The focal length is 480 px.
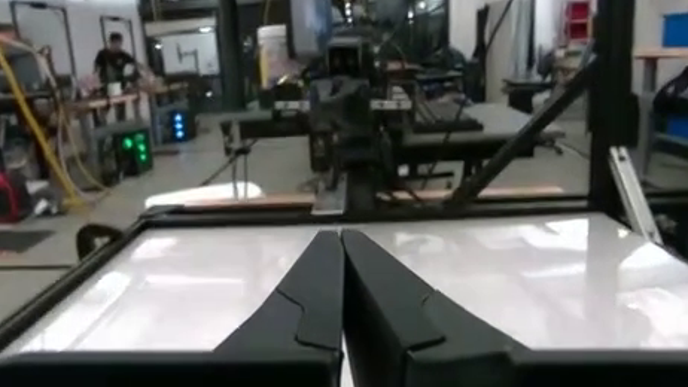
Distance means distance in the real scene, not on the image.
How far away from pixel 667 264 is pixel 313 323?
624 millimetres

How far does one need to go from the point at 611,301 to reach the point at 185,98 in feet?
16.00

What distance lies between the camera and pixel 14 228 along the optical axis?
3.24 metres

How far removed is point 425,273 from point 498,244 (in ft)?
0.42

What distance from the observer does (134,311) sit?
20.52 inches

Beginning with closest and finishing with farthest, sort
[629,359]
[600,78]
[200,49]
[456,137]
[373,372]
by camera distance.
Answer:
[629,359] → [373,372] → [600,78] → [456,137] → [200,49]

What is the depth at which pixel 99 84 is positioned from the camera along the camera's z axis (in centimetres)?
418.6

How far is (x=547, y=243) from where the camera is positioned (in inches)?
25.43

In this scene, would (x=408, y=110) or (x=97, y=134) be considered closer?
(x=408, y=110)

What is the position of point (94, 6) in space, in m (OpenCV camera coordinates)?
(-2.508, -1.878, 4.550)

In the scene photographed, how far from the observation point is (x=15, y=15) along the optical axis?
3.95 meters

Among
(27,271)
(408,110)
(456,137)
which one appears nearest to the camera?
(408,110)

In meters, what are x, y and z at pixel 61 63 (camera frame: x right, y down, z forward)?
(-2.692, -1.240, 4.311)

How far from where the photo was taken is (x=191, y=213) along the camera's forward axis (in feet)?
2.71

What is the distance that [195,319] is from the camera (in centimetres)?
50.3

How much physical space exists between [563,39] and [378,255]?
5156mm

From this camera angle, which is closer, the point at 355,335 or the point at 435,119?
the point at 355,335

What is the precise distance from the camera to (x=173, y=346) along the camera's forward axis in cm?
45.8

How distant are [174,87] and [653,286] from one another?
4816 millimetres

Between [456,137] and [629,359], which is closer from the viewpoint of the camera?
[629,359]

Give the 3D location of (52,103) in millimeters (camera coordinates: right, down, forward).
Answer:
(-2396, -738, 3728)

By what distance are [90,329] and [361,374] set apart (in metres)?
0.49

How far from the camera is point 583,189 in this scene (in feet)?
2.69
